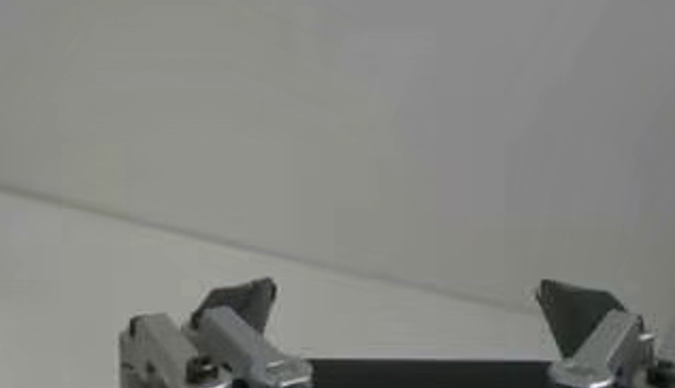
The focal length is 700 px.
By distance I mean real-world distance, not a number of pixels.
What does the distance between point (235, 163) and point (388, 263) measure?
0.148m

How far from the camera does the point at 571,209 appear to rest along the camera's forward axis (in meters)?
0.526

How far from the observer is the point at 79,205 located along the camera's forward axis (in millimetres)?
614

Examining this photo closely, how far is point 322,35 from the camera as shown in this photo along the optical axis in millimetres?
518

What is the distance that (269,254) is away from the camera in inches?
23.30

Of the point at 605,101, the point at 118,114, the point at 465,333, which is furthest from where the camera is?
the point at 118,114

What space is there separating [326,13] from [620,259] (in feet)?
0.959

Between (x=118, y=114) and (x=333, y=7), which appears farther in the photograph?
(x=118, y=114)

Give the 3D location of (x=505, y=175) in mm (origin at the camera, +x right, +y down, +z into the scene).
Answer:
(129, -14, 527)

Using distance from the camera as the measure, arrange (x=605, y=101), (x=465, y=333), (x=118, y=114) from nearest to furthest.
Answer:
(x=605, y=101) → (x=465, y=333) → (x=118, y=114)

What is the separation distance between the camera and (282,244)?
1.926 ft

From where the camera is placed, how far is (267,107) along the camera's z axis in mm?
548

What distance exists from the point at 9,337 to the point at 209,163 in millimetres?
196

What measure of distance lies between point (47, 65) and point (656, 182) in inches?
19.24

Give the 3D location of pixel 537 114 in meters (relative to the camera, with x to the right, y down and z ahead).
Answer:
(0.148, -0.059, 0.505)

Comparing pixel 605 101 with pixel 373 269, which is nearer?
pixel 605 101

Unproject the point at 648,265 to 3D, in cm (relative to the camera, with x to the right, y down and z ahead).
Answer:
(24.0, 5.5, 52.9)

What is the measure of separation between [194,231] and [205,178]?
4.9cm

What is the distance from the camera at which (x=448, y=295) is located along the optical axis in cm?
57.4

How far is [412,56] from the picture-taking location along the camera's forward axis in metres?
0.509

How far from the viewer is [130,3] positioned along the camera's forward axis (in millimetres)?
542

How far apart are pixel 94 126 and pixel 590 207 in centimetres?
40.4

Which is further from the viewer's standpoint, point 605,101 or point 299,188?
point 299,188
